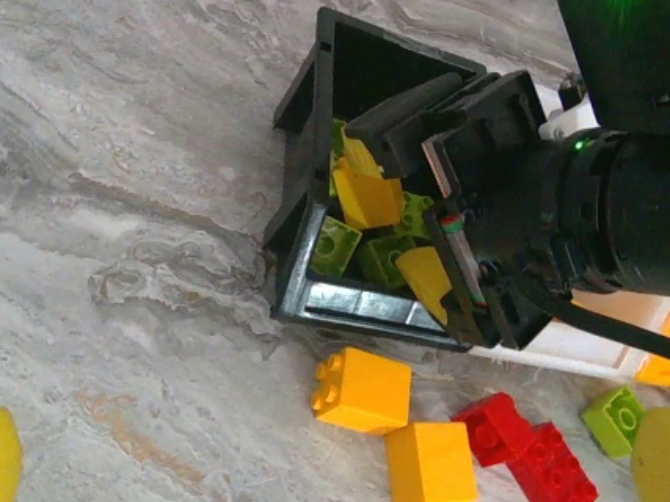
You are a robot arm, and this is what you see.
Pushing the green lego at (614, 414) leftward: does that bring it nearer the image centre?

yes

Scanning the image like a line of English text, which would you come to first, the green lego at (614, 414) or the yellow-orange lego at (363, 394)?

the yellow-orange lego

